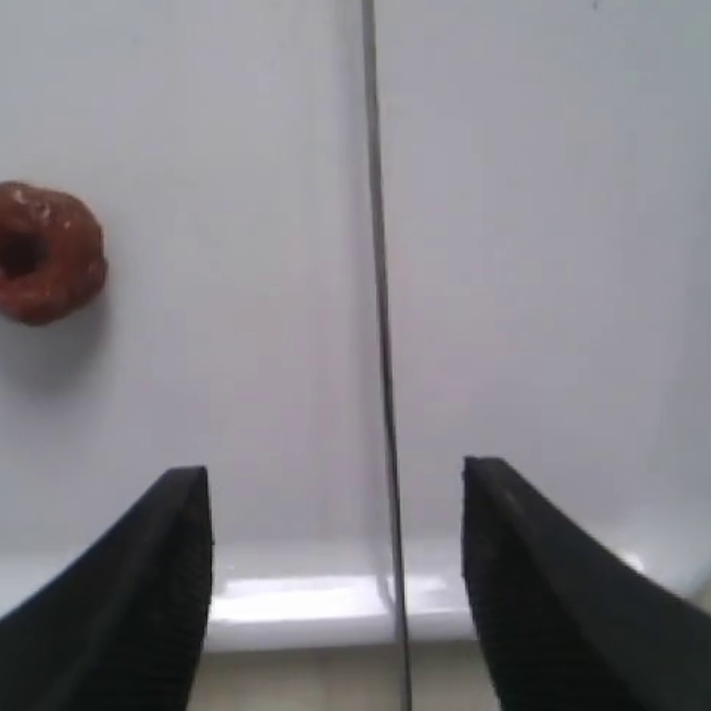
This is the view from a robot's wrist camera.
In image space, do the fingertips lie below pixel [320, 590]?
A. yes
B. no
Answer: B
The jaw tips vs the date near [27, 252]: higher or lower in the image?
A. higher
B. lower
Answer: B
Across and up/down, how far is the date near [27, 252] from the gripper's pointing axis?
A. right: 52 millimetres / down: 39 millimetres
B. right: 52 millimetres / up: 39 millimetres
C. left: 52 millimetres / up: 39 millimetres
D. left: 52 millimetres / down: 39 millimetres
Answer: C
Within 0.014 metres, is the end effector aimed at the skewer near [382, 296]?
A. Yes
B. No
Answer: B
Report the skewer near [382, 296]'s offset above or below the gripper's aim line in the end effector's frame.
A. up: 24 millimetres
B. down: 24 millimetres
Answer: A
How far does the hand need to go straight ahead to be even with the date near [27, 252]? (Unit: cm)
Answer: 2.0 centimetres.
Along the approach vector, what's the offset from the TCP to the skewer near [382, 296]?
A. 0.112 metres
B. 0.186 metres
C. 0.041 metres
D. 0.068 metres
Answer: C
